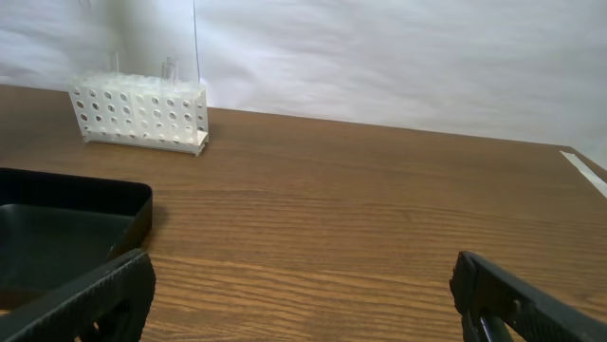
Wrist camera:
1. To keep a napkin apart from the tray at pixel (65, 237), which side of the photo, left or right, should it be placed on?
right
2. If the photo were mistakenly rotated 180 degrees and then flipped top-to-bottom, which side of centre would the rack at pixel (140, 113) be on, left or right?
right
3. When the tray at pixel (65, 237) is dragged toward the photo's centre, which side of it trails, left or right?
left
